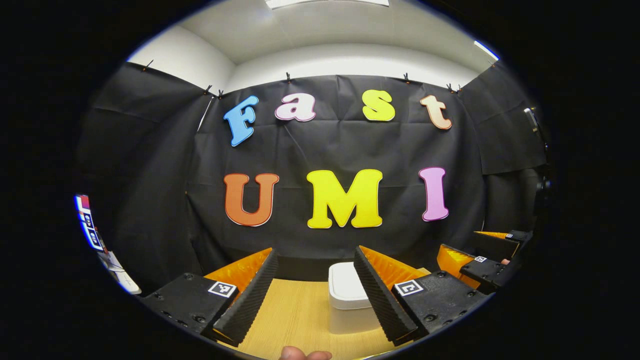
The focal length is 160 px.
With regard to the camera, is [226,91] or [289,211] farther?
[226,91]

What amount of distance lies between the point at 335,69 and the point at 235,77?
0.988 meters

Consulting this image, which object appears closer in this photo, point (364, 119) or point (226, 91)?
point (364, 119)

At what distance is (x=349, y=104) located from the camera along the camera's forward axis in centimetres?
75.8

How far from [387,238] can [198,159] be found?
1.158m

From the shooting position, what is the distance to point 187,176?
74.0 cm

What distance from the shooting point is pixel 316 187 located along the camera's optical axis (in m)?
0.696

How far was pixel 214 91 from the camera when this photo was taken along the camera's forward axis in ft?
3.055

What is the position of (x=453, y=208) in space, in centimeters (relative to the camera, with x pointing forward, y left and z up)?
(57.9, -67.5, -14.9)

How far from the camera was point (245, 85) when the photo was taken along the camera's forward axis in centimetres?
105.6

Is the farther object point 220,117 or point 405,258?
point 220,117

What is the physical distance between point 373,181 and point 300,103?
0.608m

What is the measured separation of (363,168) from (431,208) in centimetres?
40.8

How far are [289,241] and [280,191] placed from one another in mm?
262

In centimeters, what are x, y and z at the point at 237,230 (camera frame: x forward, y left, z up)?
(72.2, 42.4, -28.8)

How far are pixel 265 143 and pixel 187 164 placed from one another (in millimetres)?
543

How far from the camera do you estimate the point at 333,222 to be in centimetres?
67.3

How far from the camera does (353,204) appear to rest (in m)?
0.675

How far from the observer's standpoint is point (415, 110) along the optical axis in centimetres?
72.6

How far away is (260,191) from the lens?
73.2cm

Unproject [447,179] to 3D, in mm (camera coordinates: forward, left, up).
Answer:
(628, -660, 16)
